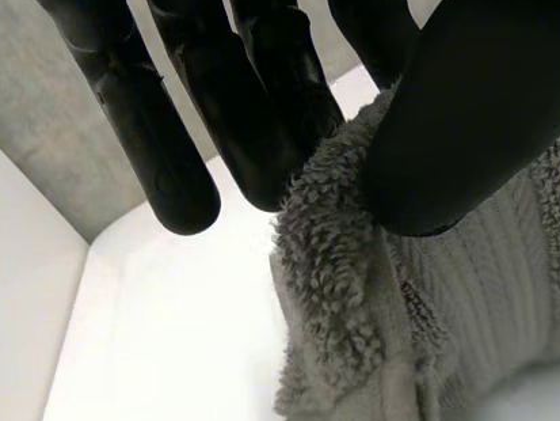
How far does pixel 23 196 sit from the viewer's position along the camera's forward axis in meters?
0.687

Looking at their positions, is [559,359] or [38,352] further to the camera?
[38,352]

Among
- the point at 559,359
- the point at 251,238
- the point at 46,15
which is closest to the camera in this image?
the point at 559,359

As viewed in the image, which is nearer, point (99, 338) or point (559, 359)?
point (559, 359)

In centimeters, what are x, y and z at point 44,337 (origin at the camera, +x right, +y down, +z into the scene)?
(-22.6, 12.3, 53.6)

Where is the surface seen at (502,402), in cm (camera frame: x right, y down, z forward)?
(9.7, 8.4, 22.1)

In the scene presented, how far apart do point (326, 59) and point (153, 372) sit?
51.2 cm

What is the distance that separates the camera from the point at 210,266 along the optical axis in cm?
49.1

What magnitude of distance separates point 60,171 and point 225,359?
48.5cm

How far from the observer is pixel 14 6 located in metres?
0.668

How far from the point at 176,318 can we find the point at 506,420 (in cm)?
29.7

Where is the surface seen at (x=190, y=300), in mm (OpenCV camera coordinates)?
(-75, 77, 463)

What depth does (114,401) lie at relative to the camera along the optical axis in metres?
0.408

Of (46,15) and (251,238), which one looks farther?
(46,15)

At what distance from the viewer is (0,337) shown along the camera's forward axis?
481 millimetres

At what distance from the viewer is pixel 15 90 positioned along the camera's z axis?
2.303 feet

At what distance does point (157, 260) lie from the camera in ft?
1.892

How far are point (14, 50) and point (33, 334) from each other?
0.363 m

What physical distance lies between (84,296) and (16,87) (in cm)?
28.5

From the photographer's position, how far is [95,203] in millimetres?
772

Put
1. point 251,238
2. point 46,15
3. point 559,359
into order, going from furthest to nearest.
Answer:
1. point 46,15
2. point 251,238
3. point 559,359

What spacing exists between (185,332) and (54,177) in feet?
1.369

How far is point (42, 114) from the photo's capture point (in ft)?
2.357
